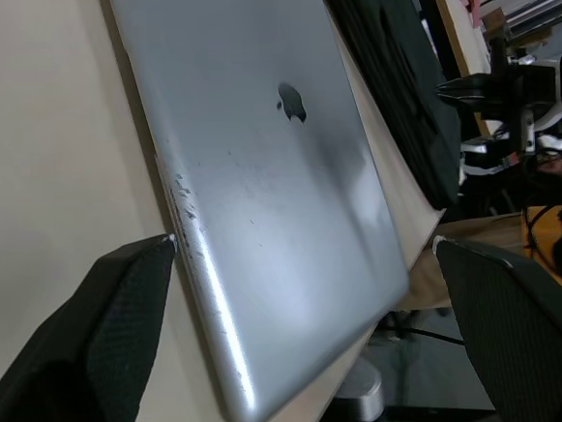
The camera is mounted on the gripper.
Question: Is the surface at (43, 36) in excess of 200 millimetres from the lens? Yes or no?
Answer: no

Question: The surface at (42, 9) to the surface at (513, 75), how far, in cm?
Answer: 33.4 centimetres

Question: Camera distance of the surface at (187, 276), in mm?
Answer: 174 millimetres

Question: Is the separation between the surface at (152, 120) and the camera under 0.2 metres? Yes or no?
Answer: yes

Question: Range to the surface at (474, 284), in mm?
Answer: 86 millimetres

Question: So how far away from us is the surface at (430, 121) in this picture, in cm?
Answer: 48.5 centimetres

